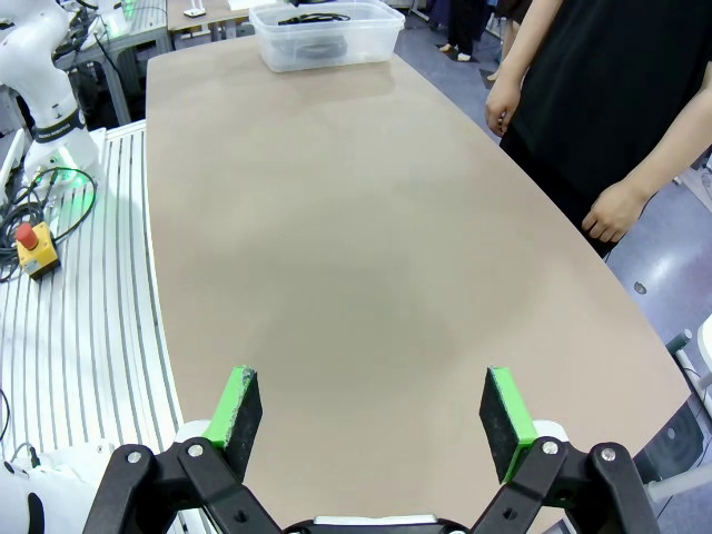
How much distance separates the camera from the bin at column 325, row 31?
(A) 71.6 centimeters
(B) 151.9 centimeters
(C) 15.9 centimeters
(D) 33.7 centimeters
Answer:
(A) 71.6 centimeters
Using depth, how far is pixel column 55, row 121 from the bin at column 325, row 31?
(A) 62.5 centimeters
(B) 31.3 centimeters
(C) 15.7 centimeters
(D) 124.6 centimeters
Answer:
(A) 62.5 centimeters
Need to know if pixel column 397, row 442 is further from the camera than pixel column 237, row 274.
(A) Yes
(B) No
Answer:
(B) No
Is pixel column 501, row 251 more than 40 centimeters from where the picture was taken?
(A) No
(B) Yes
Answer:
(B) Yes
